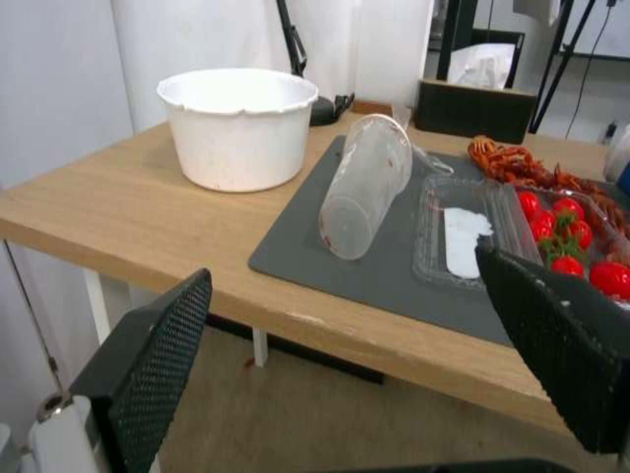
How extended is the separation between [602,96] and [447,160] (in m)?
2.707

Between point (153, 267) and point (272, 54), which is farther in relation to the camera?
point (272, 54)

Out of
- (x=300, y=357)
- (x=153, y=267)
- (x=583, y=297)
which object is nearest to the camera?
(x=583, y=297)

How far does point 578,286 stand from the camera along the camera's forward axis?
0.277 ft

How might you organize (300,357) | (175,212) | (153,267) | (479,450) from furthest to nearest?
1. (300,357)
2. (479,450)
3. (175,212)
4. (153,267)

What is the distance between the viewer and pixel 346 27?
78.4cm

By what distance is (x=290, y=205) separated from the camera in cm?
41.6

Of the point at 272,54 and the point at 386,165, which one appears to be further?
the point at 272,54

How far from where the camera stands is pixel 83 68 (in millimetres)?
874

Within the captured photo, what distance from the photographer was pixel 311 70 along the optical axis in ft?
2.775

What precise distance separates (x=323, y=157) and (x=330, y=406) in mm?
777

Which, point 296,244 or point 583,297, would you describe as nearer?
point 583,297

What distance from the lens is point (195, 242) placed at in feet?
1.135

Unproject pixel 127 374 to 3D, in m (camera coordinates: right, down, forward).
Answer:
(-0.042, 0.022, 0.071)

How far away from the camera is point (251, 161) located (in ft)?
1.355

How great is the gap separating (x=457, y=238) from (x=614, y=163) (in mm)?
325

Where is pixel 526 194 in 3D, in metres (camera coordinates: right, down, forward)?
(0.279, -0.046, 0.415)

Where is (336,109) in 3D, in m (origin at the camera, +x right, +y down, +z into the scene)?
(0.053, -0.226, 0.734)

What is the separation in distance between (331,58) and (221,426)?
35.61 inches

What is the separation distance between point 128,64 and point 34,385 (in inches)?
33.42

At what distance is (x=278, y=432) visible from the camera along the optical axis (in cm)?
103.6

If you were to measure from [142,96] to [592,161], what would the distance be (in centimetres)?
120.7

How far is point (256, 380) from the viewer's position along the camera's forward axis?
45.92 inches
